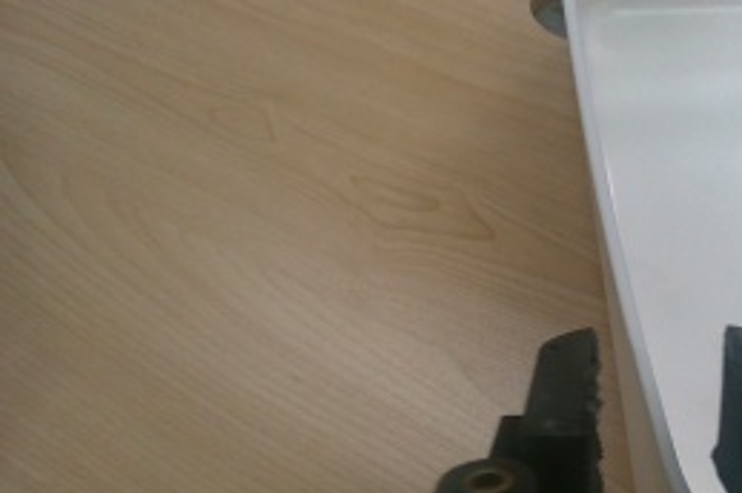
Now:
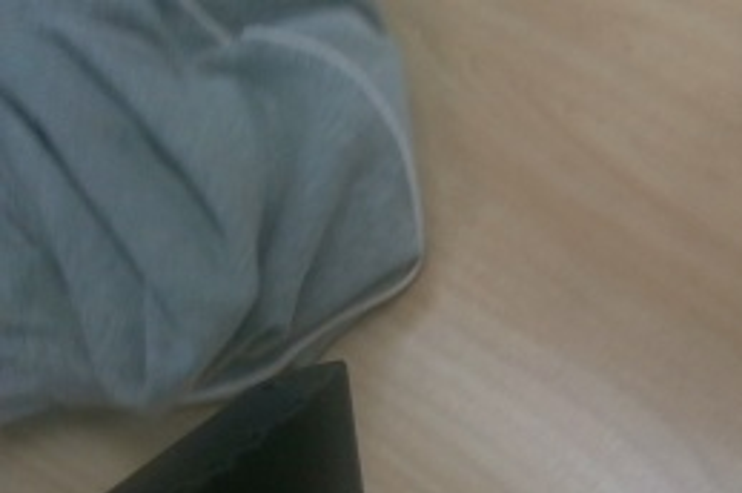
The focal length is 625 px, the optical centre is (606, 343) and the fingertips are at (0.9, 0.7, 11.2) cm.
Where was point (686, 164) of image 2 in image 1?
[323, 288]
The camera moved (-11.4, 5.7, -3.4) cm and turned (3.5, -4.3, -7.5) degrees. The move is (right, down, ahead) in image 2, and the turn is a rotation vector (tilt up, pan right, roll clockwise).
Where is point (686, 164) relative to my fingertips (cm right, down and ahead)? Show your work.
Same point in image 1: (323, 288)
Lens distortion: small
Corrected for the turn = (323, 288) rotated by (-3.5, 4.3, 7.5) degrees = (386, 295)
Parallax in x = 386 − 686 = -300 px
Pixels from centre = 386 − 606 = -220 px
Depth = (focal length × move right − pixels from centre × move ahead) / parallax = (625 × (-11.4) − (-220) × (-3.4)) / (-300) = (-7125 − 748) / (-300) = -7873 / (-300) = 26.2 cm
Right of the camera = (x − centre x) × depth / focal length = (686 − 606) × 26.2 / 625 = 3.4 cm
Down from the camera = (y − centre y) × depth / focal length = (164 − 343) × 26.2 / 625 = -7.5 cm
Offset = (right, down, depth) − fingertips = (3.4, -7.5, 26.2) − (0.9, 0.7, 11.2) = (2.5, -8.2, 15.0) cm
Would the fingertips close on that exact spot? no
